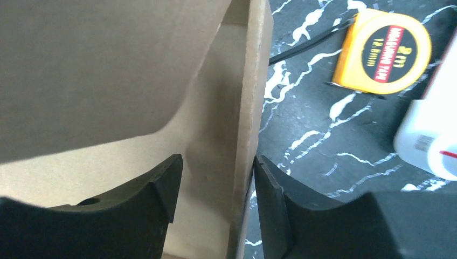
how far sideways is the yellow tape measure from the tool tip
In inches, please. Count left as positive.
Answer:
-4.8
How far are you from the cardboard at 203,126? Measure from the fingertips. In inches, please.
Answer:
1.2
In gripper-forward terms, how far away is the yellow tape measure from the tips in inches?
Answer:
2.6
